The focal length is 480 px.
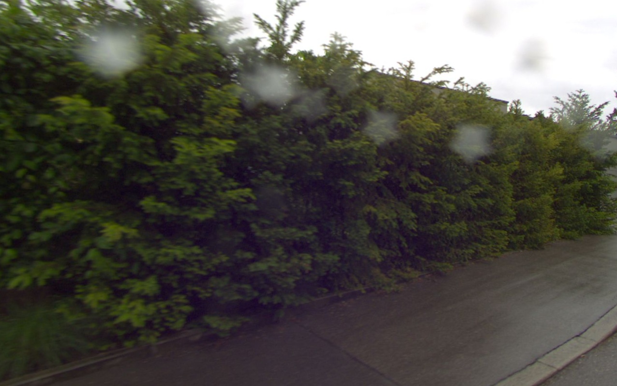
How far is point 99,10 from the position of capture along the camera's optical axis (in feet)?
12.3

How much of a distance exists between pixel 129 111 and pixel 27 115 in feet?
2.02

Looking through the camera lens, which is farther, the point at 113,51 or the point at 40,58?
the point at 40,58

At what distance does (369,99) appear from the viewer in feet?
16.3

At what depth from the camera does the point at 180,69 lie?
12.0 ft

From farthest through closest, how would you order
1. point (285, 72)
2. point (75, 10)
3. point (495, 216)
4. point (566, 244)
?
point (566, 244) → point (495, 216) → point (285, 72) → point (75, 10)

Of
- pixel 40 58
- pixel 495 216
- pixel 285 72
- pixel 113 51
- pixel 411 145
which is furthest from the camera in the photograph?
pixel 495 216

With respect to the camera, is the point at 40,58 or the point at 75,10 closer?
the point at 40,58

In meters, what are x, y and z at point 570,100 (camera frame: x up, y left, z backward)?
(2.10, -6.22, -10.98)

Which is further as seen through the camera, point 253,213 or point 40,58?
point 253,213

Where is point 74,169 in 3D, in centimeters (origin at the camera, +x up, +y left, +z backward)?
(16, 168, -355)

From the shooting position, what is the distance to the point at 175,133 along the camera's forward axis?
3.64m

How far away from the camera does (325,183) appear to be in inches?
177

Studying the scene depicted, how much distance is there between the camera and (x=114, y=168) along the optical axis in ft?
11.3

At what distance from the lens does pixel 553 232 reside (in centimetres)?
790

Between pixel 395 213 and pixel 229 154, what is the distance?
73.3 inches

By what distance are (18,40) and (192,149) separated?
1.60m

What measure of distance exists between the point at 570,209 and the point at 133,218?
8029mm

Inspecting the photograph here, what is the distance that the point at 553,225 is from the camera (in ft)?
28.6

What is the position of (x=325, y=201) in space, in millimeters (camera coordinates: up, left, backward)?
(-81, -176, -4749)

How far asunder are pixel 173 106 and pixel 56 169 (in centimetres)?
90

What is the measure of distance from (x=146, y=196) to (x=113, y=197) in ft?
1.86

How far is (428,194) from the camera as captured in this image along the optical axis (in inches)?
211
